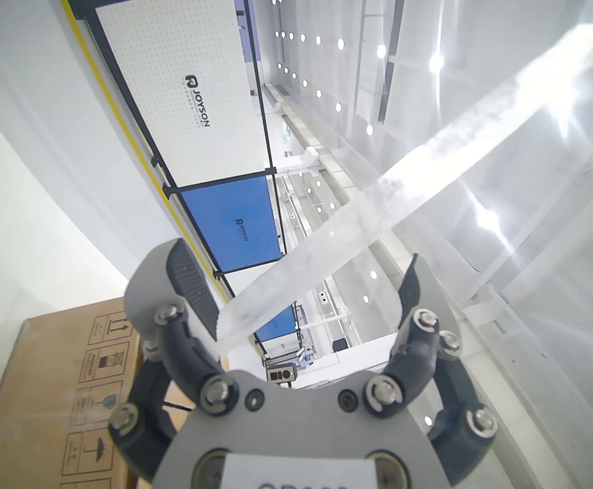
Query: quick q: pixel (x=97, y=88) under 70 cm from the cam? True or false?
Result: false
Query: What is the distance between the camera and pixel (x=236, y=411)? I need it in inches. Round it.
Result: That's 2 in.
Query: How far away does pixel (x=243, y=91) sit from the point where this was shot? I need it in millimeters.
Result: Close to 1870 mm.
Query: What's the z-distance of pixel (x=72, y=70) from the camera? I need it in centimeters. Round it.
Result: Approximately 118 cm.
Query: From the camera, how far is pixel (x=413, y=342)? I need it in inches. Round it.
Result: Roughly 3 in from the viewpoint.
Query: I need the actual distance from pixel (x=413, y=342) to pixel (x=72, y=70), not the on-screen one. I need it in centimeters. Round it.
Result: roughly 211 cm
